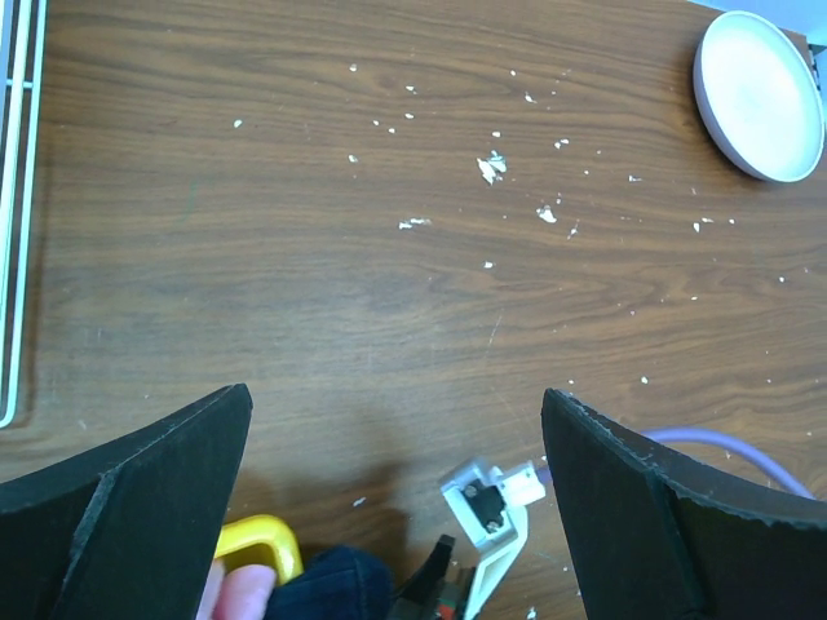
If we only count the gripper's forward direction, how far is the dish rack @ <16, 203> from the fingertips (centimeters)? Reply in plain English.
The along-axis distance from the fingertips to the dish rack @ <16, 203> works out to 16.1cm.
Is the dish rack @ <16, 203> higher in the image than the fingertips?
Yes.
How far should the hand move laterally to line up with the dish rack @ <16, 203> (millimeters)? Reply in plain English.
The left-right offset of the dish rack @ <16, 203> with respect to the end effector is 226mm left.
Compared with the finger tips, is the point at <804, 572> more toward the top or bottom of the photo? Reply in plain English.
The point at <804, 572> is nearer the bottom of the photo than the finger tips.
